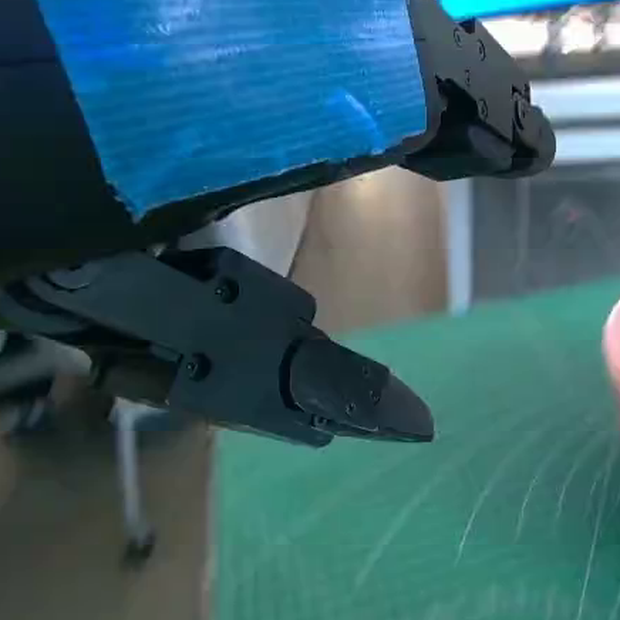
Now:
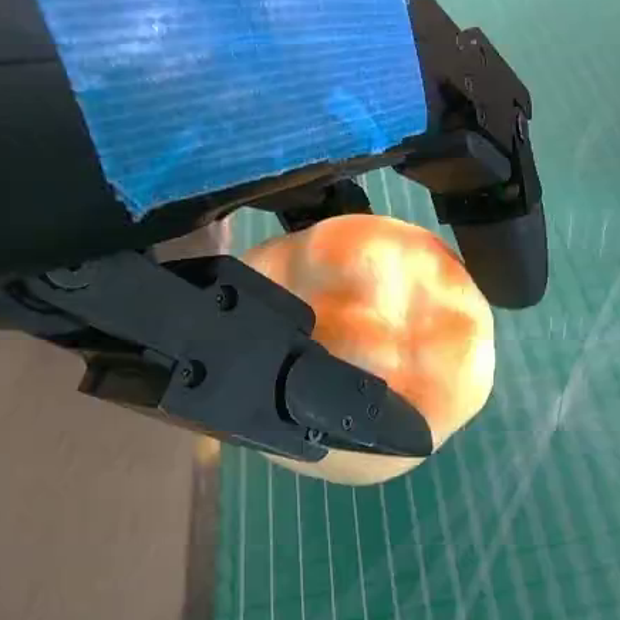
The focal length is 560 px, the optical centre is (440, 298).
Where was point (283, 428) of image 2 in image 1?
on the gripper
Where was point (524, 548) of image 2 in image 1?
out of view
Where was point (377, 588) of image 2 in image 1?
out of view
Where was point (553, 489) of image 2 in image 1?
out of view
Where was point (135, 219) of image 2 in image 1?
on the gripper
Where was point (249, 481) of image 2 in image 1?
out of view
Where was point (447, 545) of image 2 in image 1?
out of view
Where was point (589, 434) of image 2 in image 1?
out of view
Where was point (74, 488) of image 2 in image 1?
out of view
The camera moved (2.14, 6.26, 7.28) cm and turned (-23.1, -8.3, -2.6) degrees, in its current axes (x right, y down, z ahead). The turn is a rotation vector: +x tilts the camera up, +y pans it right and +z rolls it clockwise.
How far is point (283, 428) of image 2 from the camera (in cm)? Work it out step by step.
In image 1: it moves with the camera, so can't triangulate
Depth by eye ~ 9.0 cm
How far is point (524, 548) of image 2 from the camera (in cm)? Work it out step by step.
In image 1: out of view, so can't triangulate
Depth by eye ~ 17.5 cm
